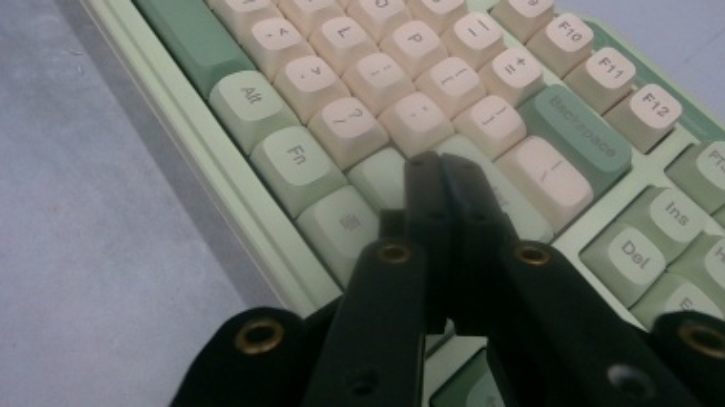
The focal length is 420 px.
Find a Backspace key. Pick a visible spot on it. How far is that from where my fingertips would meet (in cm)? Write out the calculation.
Where the fingertips would meet: at (436, 201), depth ≈ 11.2 cm
Backspace key: at (580, 136), depth ≈ 12.6 cm
Ahead = object depth - fingertip depth = 12.6 - 11.2 = 1.4 cm
Right of the fingertips ≈ 4.5 cm
Down from the fingertips ≈ -1.9 cm
Straight-line distance = √(ahead² + right² + down²) = √(1.4² + 4.5² + (-1.9)²) = 5.1 cm
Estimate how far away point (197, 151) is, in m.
0.115
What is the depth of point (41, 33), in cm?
14.6
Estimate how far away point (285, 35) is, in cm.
12.9
